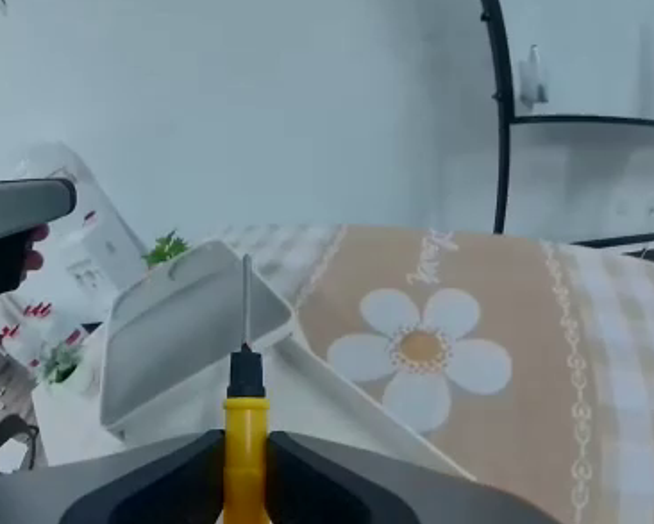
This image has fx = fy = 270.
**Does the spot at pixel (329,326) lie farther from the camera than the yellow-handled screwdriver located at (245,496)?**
Yes

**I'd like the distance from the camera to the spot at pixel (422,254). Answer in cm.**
Roughly 39.0 cm

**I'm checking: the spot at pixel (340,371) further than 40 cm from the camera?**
No

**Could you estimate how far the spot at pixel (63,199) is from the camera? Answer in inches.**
Roughly 4.4 in

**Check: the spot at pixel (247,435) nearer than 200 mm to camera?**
Yes

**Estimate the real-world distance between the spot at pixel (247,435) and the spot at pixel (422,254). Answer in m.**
Roughly 0.354 m

